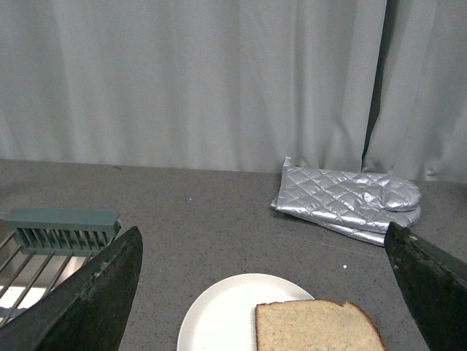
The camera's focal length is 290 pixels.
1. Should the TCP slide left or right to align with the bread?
right
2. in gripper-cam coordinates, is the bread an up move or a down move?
down
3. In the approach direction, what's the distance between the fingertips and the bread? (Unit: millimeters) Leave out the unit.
129
